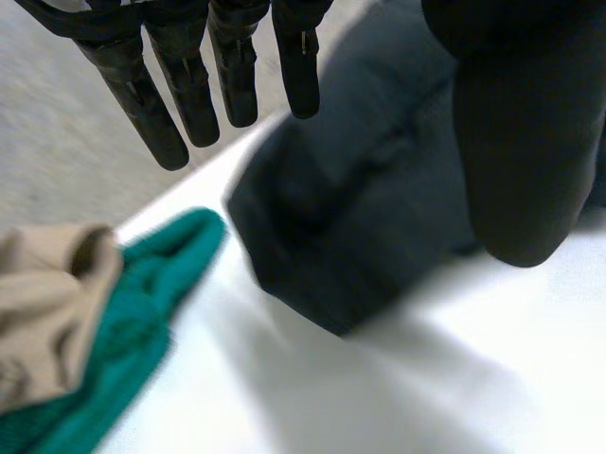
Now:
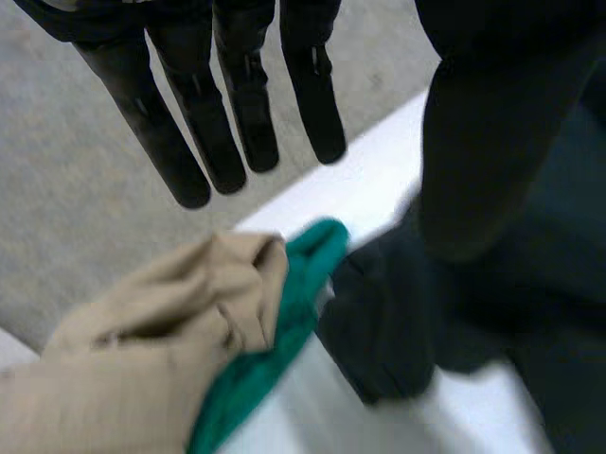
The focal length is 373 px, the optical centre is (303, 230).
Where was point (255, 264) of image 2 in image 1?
[74, 269]
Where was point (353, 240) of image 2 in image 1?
[234, 235]
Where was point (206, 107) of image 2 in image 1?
moved
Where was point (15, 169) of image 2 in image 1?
out of view
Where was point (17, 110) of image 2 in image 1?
out of view
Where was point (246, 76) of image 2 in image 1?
moved
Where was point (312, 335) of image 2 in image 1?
[158, 363]
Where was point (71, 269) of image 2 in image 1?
out of view
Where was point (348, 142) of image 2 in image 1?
[245, 133]
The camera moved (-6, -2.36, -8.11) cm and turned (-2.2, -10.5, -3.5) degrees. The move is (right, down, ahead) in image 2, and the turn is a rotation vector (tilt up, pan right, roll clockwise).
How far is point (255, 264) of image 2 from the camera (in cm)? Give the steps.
Same point in image 1: (74, 269)
Lens distortion: small
Without the rotation = (74, 269) rotated by (2.2, 10.5, 3.5) degrees = (159, 241)
Disparity in x = 159 - 255 = -96 px
Pixels from centre = 159 - 303 = -144 px
Depth = (focal length * move right - pixels from centre * move ahead) / disparity = (373 * (-6) - (-144) * (-8.11)) / (-96) = (-2238 - 1167.84) / (-96) = -3405.84 / (-96) = 35.5 cm
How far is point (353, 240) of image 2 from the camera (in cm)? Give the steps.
Same point in image 1: (234, 235)
Lens distortion: small
Without the rotation = (234, 235) rotated by (2.2, 10.5, 3.5) degrees = (303, 219)
Disparity in x = 303 - 353 = -50 px
Pixels from centre = 303 - 303 = 0 px
Depth = (focal length * move right - pixels from centre * move ahead) / disparity = (373 * (-6) - 0 * (-8.11)) / (-50) = (-2238 - 0) / (-50) = -2238 / (-50) = 44.8 cm
